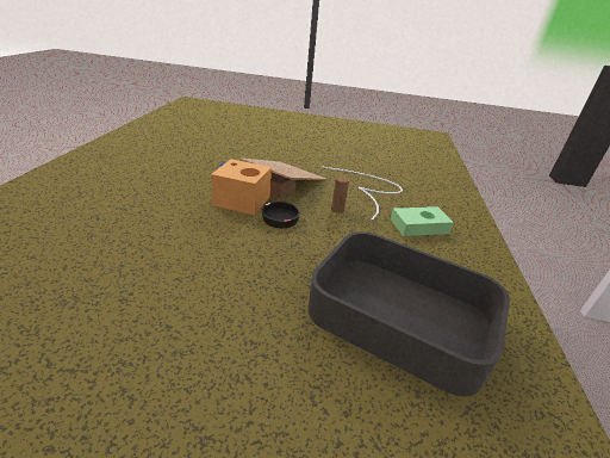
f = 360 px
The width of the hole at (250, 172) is 3.8 centimetres.
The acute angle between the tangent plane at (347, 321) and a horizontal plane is 90 degrees.
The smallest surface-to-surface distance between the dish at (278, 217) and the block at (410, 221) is 18.0 centimetres.
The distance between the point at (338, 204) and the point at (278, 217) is 12.2 centimetres.
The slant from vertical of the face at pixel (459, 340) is 90 degrees.
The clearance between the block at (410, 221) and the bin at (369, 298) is 11.1 centimetres.
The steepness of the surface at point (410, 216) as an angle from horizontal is 1 degree.
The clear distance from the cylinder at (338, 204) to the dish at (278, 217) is 7.4 centimetres.
